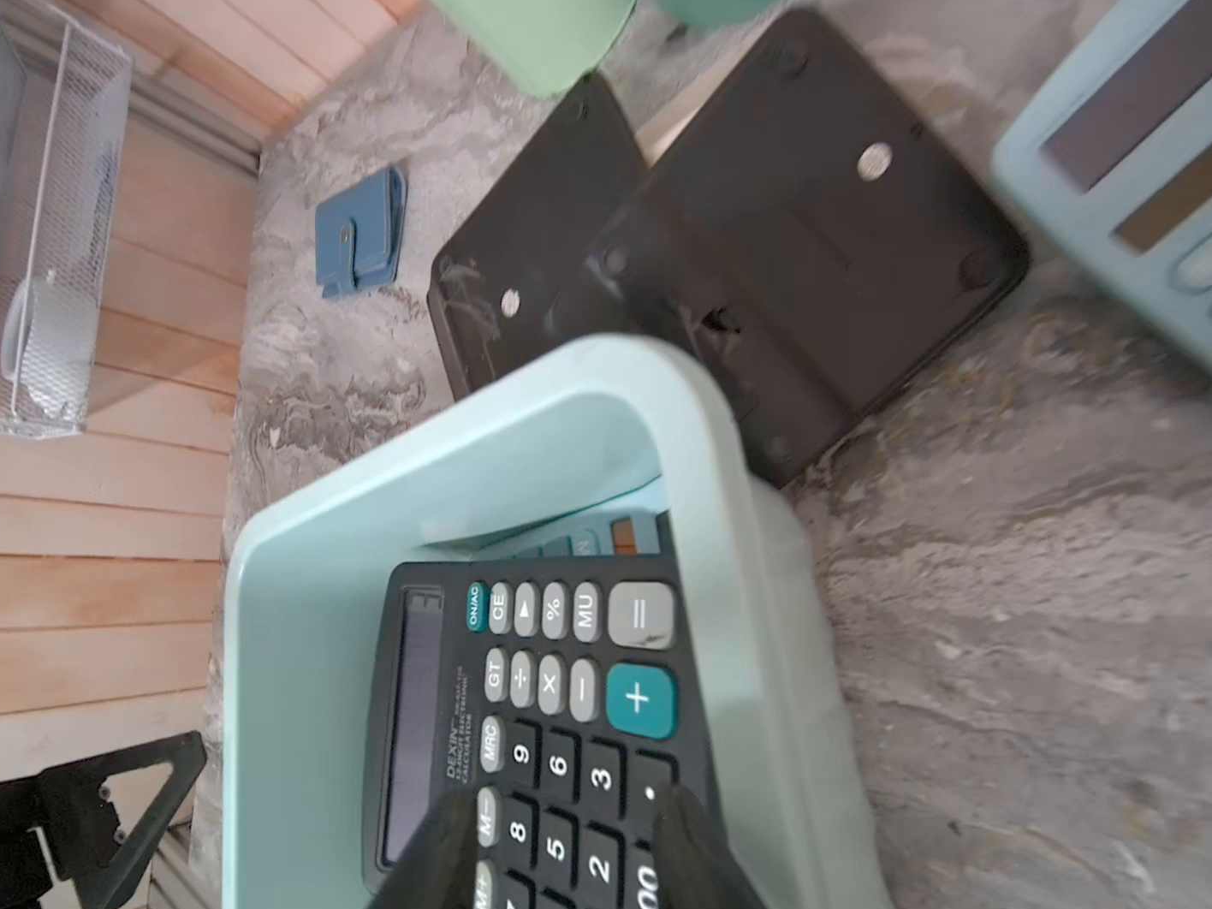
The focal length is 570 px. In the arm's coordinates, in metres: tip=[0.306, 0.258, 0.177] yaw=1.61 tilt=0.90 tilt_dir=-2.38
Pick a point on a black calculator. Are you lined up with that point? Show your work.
Black calculator: at (537, 702)
Going straight down, the gripper lands at: (846, 692)
Offset right in the image ≈ -0.064 m
Offset up in the image ≈ 0.003 m
Image right, in the arm's axes = (cos(yaw), sin(yaw)) = (cos(1.61), sin(1.61)) = (-0.039, 0.999)
Image up, in the arm's axes = (-sin(yaw), cos(yaw)) = (-0.999, -0.039)
Move = offset right × image right + offset up × image up = -0.064 × (-0.039, 0.999) + 0.003 × (-0.999, -0.039) = (-0.001, -0.064) m
Target = tip + move = (0.306, 0.258) + (-0.001, -0.064) = (0.305, 0.194) m
Length of the move = √((-0.001)² + (-0.064)²) = 0.064 m
Lined up (within 0.02 m)? 0.064 ≥ 0.02, so no
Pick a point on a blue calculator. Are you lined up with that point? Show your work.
Blue calculator: at (1210, 157)
Going straight down, the gripper lands at: (846, 692)
Offset right in the image ≈ 0.109 m
Offset up in the image ≈ 0.148 m
Image right, in the arm's axes = (cos(yaw), sin(yaw)) = (cos(1.61), sin(1.61)) = (-0.039, 0.999)
Image up, in the arm's axes = (-sin(yaw), cos(yaw)) = (-0.999, -0.039)
Move = offset right × image right + offset up × image up = 0.109 × (-0.039, 0.999) + 0.148 × (-0.999, -0.039) = (-0.152, 0.103) m
Target = tip + move = (0.306, 0.258) + (-0.152, 0.103) = (0.154, 0.361) m
Length of the move = √((-0.152)² + 0.103²) = 0.184 m
Lined up (within 0.02 m)? 0.184 ≥ 0.02, so no
